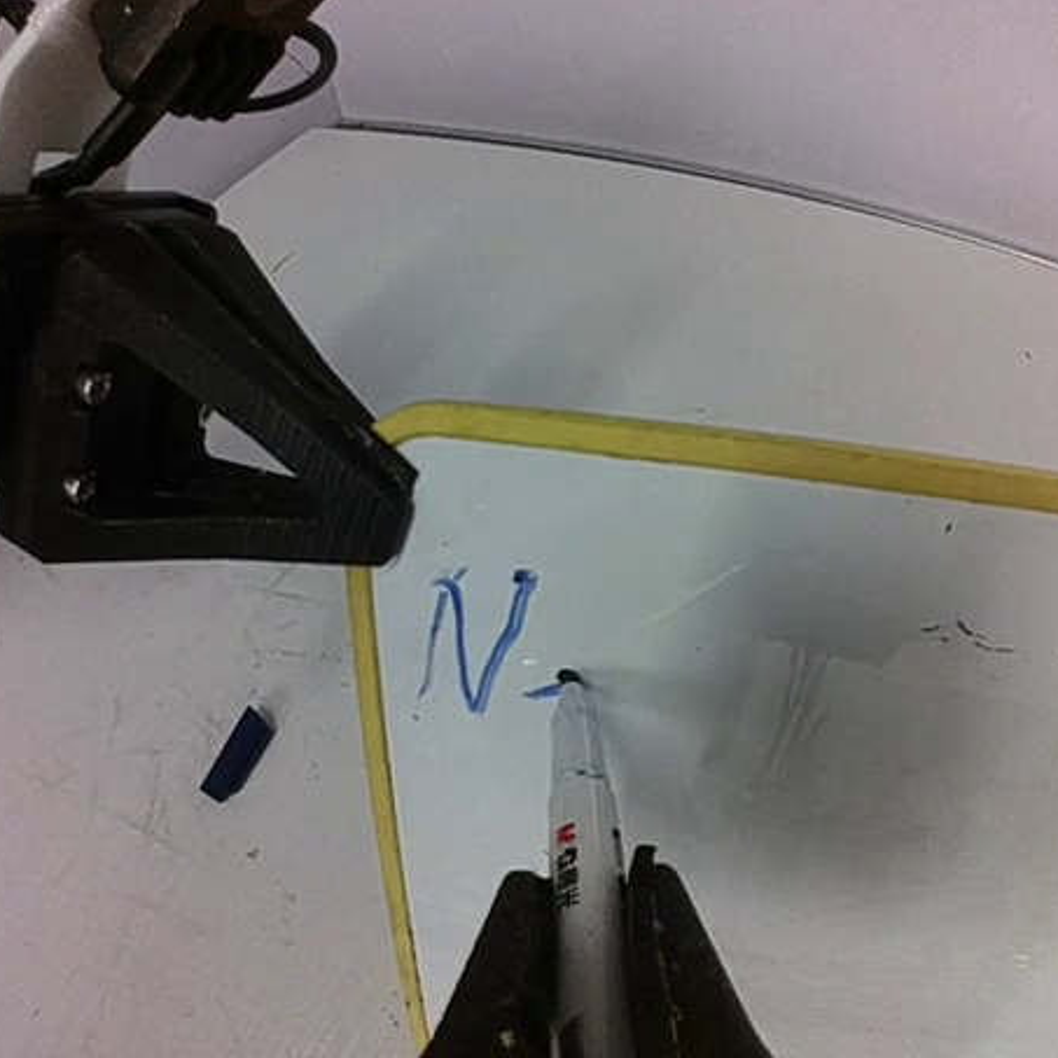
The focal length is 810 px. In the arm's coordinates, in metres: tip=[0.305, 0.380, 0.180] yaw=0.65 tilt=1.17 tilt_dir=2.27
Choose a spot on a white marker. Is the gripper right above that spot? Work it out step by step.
White marker: pixel (589, 1021)
Spot straight below the gripper: (655, 1010)
Error right in the picture ≈ 0.001 m
Error up in the picture ≈ -0.017 m
Picture right, in the arm's axes = (cos(yaw), sin(yaw)) = (cos(0.65), sin(0.65)) = (0.796, 0.605)
Picture up, in the arm's axes = (-sin(yaw), cos(yaw)) = (-0.605, 0.796)
Move = error right * picture right + error up * picture up = 0.001 * (0.796, 0.605) + (-0.017) * (-0.605, 0.796) = (0.011, -0.013) m
Goal = tip + move = (0.305, 0.380) + (0.011, -0.013) = (0.316, 0.367) m
Distance to move = sqrt(0.011^2 + (-0.013)^2) = 0.017 m
Lined up (within 0.02 m)? 0.017 < 0.02, so yes
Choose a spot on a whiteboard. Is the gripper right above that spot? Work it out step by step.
Whiteboard: pixel (989, 778)
Spot straight below the gripper: (655, 1010)
Error right in the picture ≈ 0.065 m
Error up in the picture ≈ 0.021 m
Picture right, in the arm's axes = (cos(yaw), sin(yaw)) = (cos(0.65), sin(0.65)) = (0.796, 0.605)
Picture up, in the arm's axes = (-sin(yaw), cos(yaw)) = (-0.605, 0.796)
Move = error right * picture right + error up * picture up = 0.065 * (0.796, 0.605) + 0.021 * (-0.605, 0.796) = (0.039, 0.056) m
Goal = tip + move = (0.305, 0.380) + (0.039, 0.056) = (0.344, 0.436) m
Distance to move = sqrt(0.039^2 + 0.056^2) = 0.068 m
Lined up (within 0.02 m)? 0.068 >= 0.02, so no
